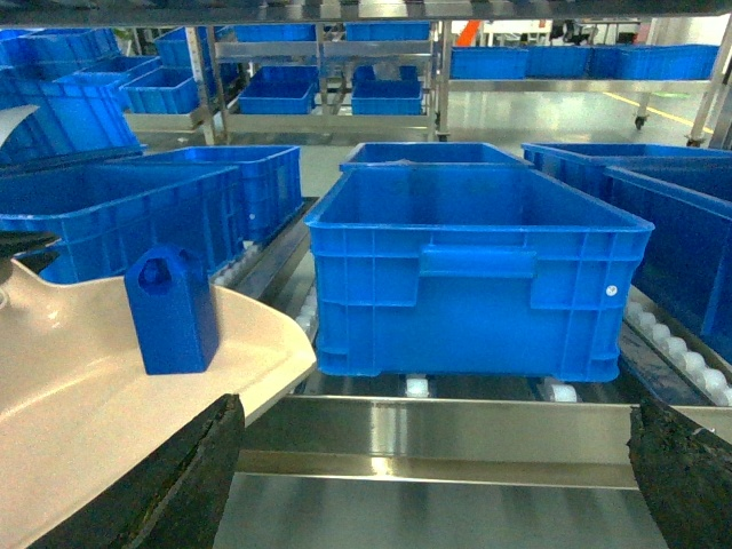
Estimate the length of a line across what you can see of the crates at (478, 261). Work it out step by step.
True size ≈ 30.2 cm
Edge pixels: (314, 258), (639, 265)
Size in the image = √((639 − 314)² + (265 − 258)²) = 325 px
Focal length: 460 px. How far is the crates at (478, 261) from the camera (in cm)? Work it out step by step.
Depth = focal length × true size / size in the image = 460 × 30.2 / 325 = 42.7 cm
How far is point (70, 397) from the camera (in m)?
0.304
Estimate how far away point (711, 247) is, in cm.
53.4
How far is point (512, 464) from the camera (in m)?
0.456
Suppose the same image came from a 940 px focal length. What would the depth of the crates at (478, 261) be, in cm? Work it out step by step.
Depth = focal length × true size / size in the image = 940 × 30.2 / 325 = 87.3 cm
